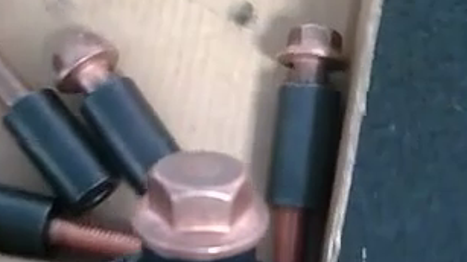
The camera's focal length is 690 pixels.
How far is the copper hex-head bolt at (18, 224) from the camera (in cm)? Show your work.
Real size ≈ 1.7 cm
Edge pixels: (12, 252), (26, 192)
Apparent size = √((26 - 12)² + (252 - 192)²) = 62 px
Distance from the camera = focal length · real size / apparent size = 690 · 1.7 / 62 = 18.9 cm
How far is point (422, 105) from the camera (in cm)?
21.1
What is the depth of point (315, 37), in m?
0.21
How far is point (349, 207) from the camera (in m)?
0.21
